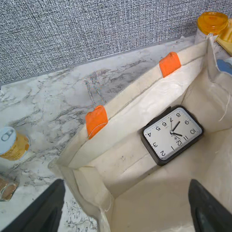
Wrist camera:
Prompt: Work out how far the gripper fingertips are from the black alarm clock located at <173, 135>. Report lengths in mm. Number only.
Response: 340

